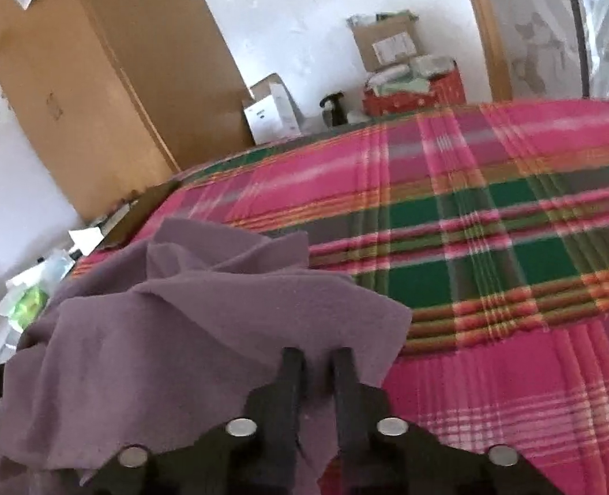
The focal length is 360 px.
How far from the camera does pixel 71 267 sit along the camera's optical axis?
2.870 feet

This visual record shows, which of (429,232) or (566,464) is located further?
(429,232)

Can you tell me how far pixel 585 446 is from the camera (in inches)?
3.73

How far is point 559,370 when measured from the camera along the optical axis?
12.6 centimetres

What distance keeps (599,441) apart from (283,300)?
0.495 ft

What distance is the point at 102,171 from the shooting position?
1196mm

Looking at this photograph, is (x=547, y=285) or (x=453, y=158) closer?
(x=547, y=285)

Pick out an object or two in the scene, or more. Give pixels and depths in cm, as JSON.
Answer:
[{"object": "pink-and-green plaid bed cover", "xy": [554, 273], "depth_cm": 16.7}]

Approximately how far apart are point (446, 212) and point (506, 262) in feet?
0.225

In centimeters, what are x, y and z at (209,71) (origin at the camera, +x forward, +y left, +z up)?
(120.2, 36.6, 67.0)

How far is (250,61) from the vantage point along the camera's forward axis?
1.326 metres

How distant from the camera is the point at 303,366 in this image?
0.115 m

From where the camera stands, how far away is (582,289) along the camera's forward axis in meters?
0.150

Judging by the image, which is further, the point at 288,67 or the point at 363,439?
the point at 288,67

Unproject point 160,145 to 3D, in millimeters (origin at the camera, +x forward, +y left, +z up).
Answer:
(1029, 455, 325)

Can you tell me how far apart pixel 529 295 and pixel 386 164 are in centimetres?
20.2

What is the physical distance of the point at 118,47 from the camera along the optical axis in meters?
0.848

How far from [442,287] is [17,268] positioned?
1.717 meters
